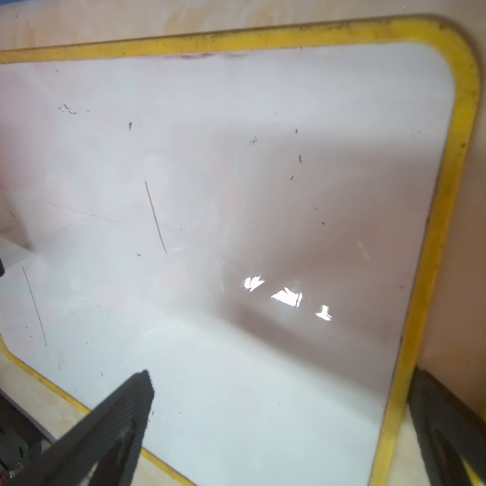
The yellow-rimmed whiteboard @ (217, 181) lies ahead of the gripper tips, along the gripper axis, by 5 cm.
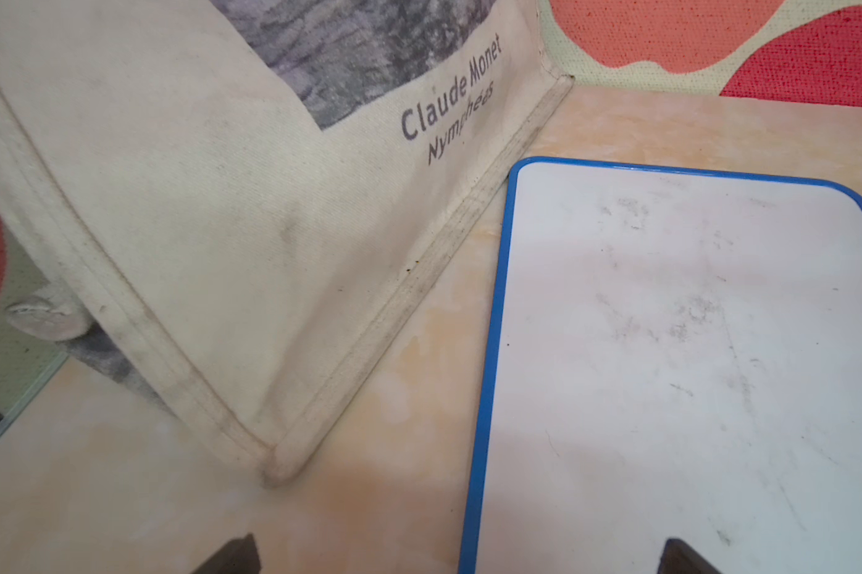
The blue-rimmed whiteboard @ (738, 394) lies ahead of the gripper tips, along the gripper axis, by 8 cm.
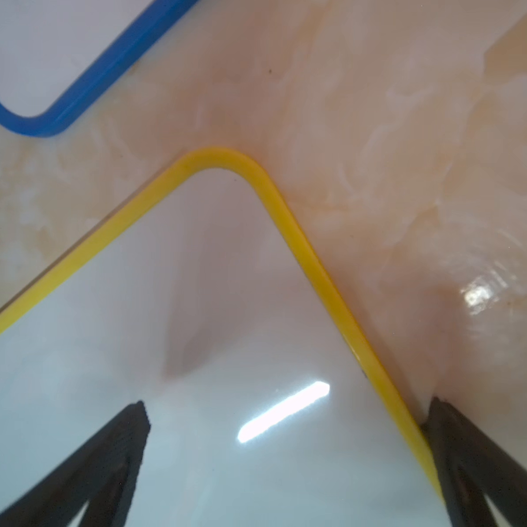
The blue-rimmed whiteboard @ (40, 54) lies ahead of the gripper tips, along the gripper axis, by 5 cm.
